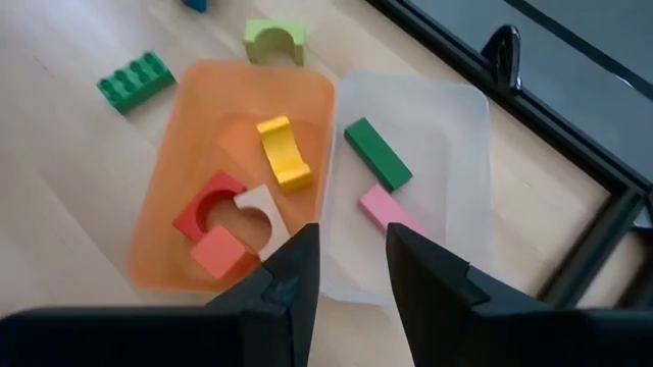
Vertically in the frame, which direction is the pink block located at <380, 207> from the orange tray located at <235, 95>: down or up?
Down
Pretend the robot grabs the orange tray located at <235, 95> and brings it to the pink block located at <380, 207>. Does the gripper carry it left or right in the frame?
Right
From the yellow arched block located at <291, 169>, is the orange tray located at <235, 95> down or up in the frame?
Up
